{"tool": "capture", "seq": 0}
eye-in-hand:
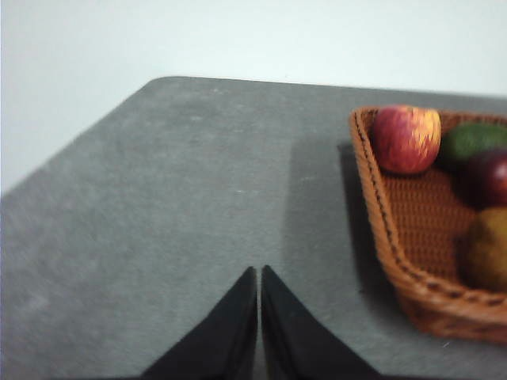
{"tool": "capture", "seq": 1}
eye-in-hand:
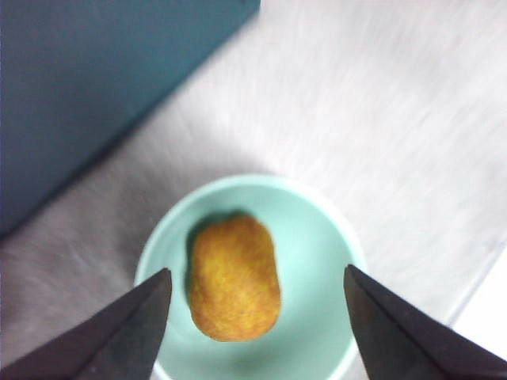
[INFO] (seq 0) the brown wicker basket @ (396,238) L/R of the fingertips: Right
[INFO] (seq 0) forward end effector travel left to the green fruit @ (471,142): 0.258 metres
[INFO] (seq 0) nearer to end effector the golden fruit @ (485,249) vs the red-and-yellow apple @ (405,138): The golden fruit
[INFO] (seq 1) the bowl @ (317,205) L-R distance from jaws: 0.033 metres to the right
